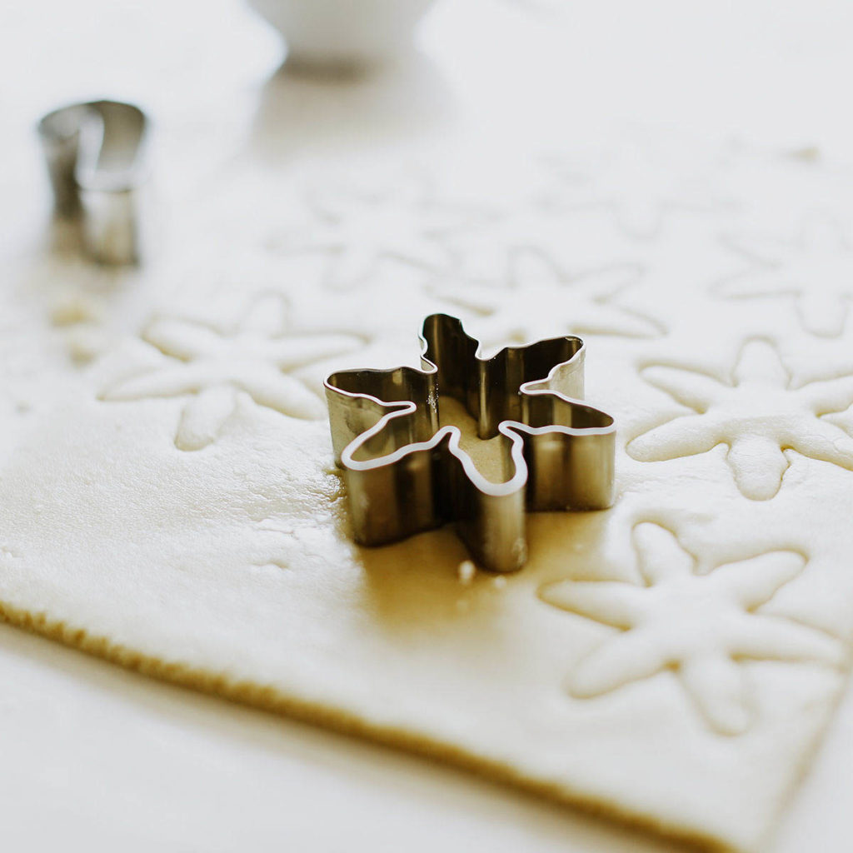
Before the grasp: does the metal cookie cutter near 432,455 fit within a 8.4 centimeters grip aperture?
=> Yes.
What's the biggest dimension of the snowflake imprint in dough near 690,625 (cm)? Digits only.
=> 6.2
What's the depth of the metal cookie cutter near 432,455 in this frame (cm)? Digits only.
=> 31.1
